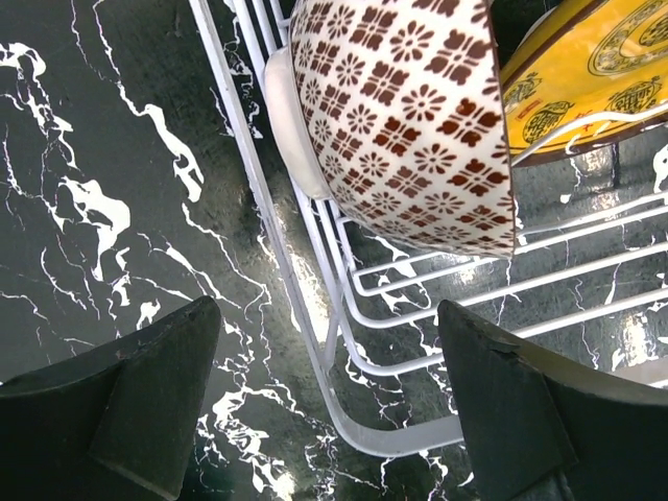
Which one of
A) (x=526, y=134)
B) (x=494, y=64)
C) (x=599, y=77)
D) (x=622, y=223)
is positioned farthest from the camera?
(x=622, y=223)

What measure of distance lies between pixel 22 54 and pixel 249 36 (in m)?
0.11

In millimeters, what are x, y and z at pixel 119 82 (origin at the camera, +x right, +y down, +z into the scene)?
(-107, -85, 199)

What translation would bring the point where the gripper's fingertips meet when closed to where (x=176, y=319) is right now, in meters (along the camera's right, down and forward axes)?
(-0.043, -0.001, -0.034)

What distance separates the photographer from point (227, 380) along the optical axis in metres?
0.26

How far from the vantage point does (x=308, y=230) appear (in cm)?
22.5

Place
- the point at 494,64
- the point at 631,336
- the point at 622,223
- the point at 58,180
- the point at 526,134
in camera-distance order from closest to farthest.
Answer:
the point at 494,64, the point at 526,134, the point at 58,180, the point at 622,223, the point at 631,336

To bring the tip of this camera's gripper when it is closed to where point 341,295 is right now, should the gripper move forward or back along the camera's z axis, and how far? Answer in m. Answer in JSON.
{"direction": "forward", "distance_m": 0.091}

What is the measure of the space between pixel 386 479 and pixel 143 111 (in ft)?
0.92

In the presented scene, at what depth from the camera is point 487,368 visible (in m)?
0.10

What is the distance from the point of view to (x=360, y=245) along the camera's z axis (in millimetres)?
231

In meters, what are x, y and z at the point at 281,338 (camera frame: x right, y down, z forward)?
(-0.033, 0.051, 0.247)

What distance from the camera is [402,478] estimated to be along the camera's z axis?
286 millimetres

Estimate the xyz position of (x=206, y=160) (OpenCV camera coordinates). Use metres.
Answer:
(-0.068, -0.049, 0.213)

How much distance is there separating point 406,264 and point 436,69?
162 millimetres

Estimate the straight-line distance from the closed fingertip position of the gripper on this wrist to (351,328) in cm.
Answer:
10.0

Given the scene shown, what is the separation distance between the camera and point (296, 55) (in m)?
0.11

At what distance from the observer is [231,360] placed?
25.0cm

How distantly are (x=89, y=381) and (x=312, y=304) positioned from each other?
0.17 m

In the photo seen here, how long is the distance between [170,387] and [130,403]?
0.066 feet

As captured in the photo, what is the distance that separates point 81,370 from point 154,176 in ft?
0.51

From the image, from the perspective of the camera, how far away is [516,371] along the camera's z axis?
88 mm

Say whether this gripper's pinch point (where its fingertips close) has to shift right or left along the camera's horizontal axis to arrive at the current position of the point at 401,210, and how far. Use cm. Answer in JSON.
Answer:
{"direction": "right", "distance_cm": 1.9}

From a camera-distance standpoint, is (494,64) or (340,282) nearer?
(494,64)

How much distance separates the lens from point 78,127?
0.20 meters

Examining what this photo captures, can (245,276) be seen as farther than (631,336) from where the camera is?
No

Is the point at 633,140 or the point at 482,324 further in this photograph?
the point at 633,140
